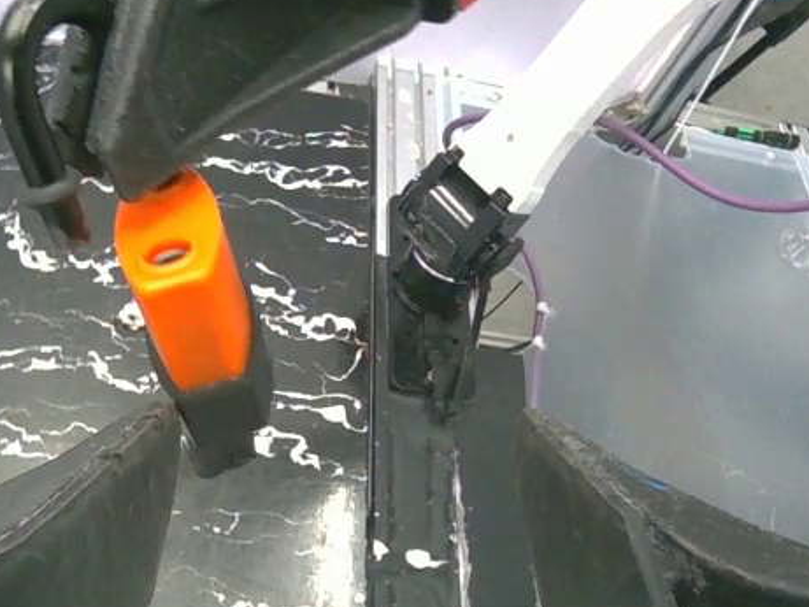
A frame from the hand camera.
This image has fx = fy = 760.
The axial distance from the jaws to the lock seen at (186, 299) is 0.7 cm.
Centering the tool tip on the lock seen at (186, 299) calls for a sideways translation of 2.7 cm to the left.
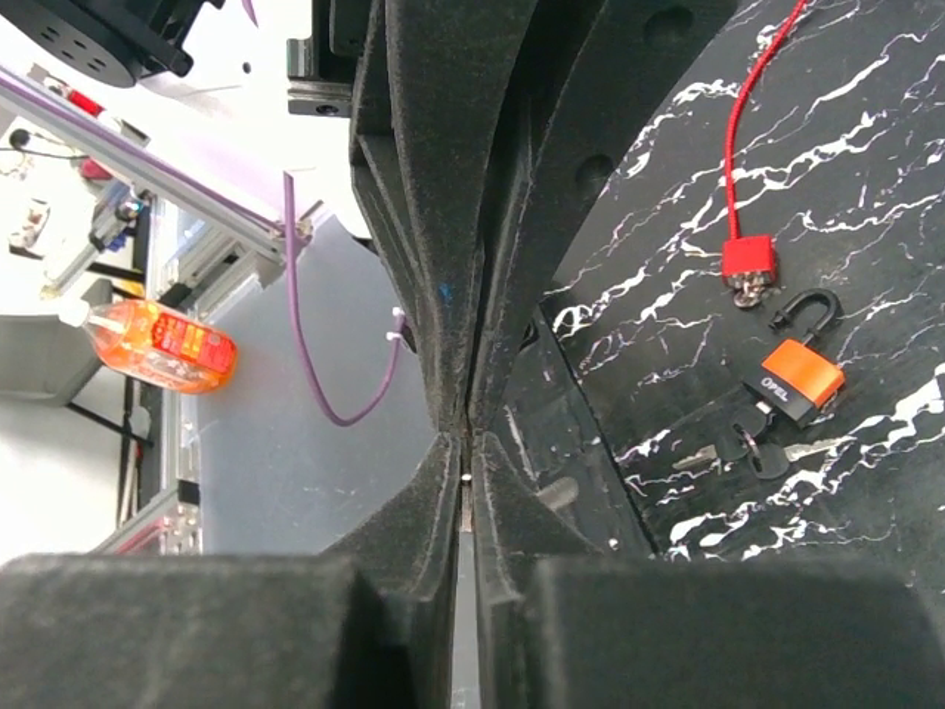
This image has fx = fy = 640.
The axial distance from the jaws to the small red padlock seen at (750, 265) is 24.9 cm.
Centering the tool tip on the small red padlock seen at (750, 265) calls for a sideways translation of 20.2 cm to the right.
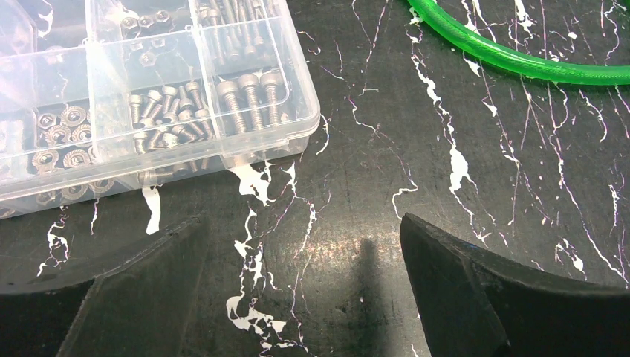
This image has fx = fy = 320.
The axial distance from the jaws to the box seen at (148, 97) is 5.1 cm.
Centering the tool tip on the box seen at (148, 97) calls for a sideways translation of 7.7 cm to the left.
